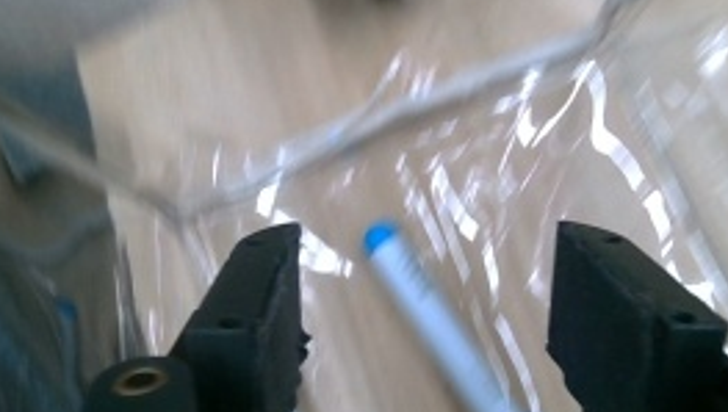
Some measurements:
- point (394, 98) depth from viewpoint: 26 cm
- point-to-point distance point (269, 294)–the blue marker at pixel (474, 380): 16 cm
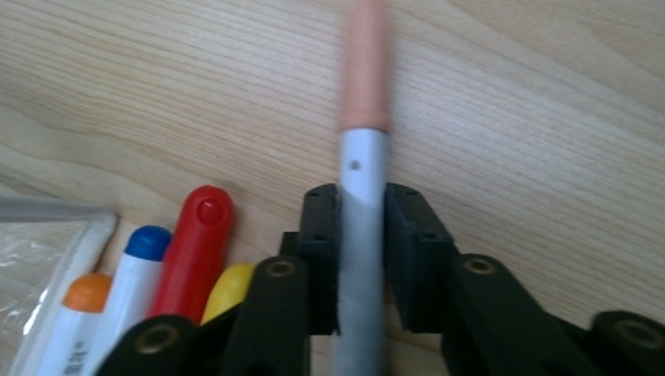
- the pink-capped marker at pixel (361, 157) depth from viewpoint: 9 cm
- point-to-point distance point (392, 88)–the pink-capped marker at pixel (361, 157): 4 cm
